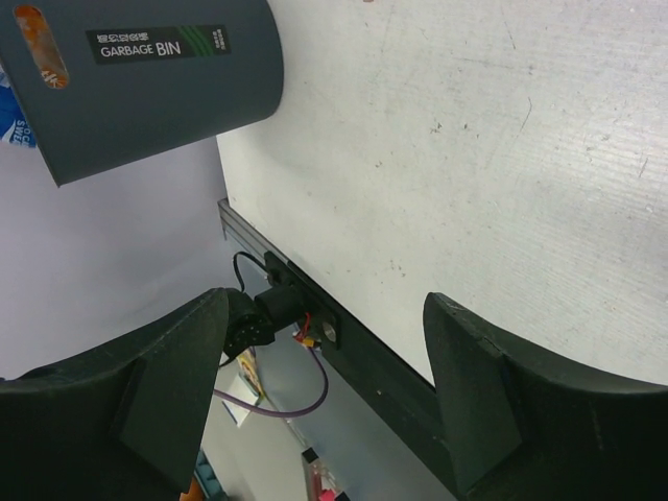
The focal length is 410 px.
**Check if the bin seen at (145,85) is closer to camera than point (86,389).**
no

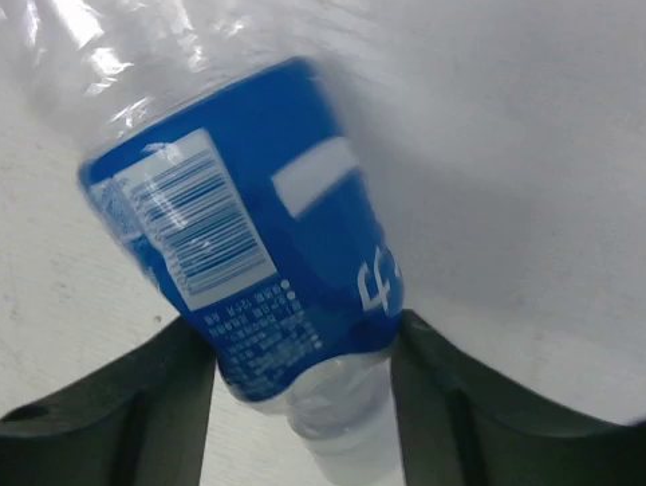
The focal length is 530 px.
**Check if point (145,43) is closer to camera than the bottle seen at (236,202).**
no

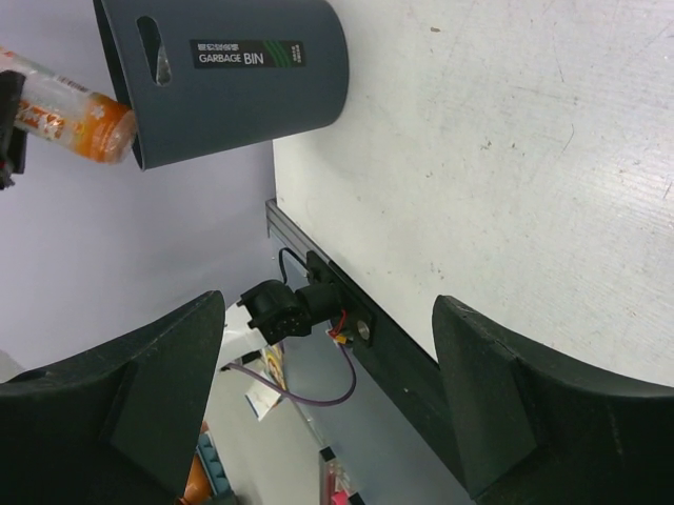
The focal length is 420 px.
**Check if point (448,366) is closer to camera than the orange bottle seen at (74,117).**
yes

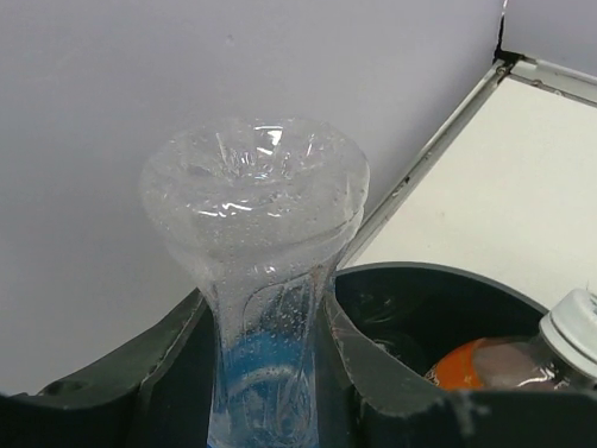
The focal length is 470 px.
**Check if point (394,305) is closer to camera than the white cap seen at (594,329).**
no

